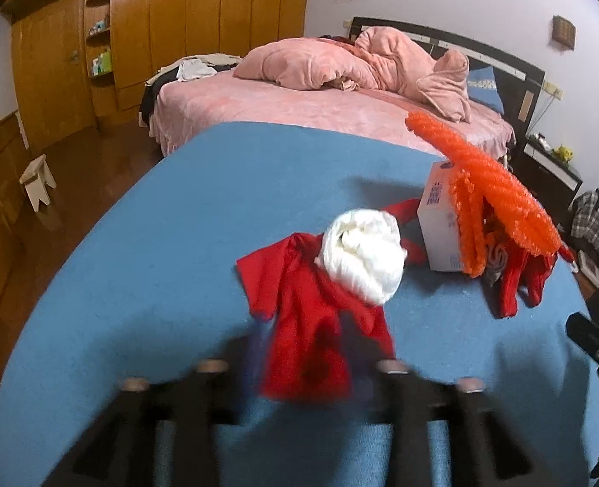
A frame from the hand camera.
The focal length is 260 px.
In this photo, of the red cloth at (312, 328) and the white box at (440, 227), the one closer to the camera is the red cloth.
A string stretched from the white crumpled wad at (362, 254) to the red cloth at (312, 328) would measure 2.0 in.
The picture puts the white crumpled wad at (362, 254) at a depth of 5.7 in.
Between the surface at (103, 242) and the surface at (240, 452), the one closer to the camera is the surface at (240, 452).
